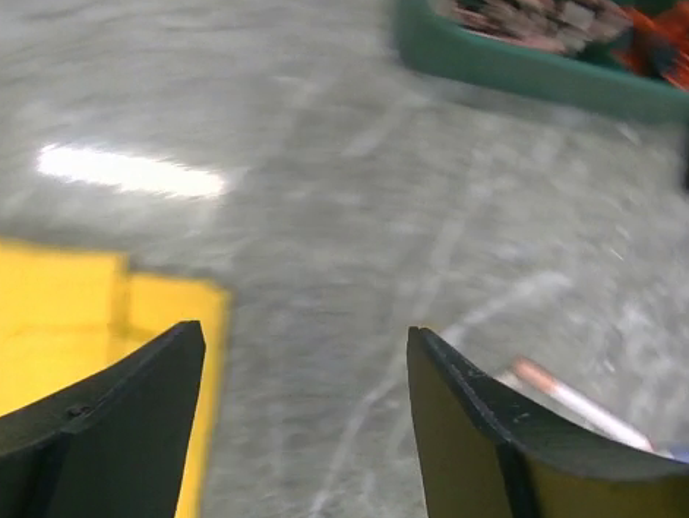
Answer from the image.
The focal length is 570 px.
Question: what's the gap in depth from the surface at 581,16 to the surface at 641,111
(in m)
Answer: 0.051

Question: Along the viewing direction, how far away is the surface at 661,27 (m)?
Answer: 0.334

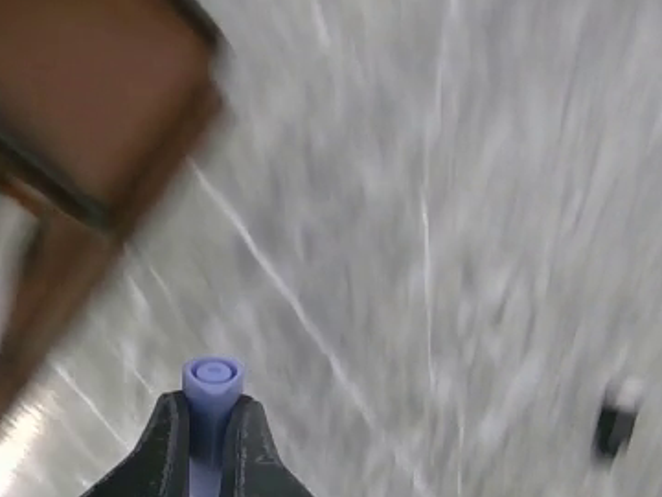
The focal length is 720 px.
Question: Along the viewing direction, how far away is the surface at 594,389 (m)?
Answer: 0.386

